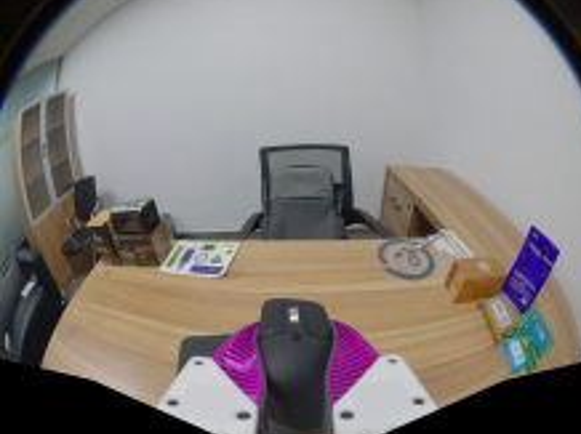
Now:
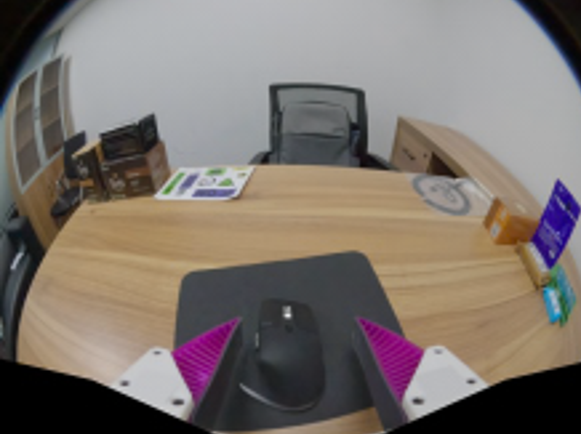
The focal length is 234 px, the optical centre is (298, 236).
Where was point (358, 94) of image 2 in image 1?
[342, 150]
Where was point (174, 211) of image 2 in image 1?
[175, 284]
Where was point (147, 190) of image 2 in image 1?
[153, 263]
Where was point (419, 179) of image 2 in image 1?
[386, 246]
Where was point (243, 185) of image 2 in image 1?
[230, 262]
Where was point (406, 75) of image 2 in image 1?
[394, 119]
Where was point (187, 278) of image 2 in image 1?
[186, 340]
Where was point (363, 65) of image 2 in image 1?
[352, 114]
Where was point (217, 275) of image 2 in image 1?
[206, 340]
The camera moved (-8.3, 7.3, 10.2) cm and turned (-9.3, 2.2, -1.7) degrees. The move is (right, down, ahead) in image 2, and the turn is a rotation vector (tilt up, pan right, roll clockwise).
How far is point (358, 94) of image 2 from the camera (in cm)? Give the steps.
Match in image 1: (342, 150)
Lens distortion: too large to triangulate
Depth by eye ≈ 88.1 cm
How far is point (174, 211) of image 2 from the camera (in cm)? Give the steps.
Match in image 1: (175, 284)
Lens distortion: too large to triangulate
Depth by eye ≈ 39.8 cm
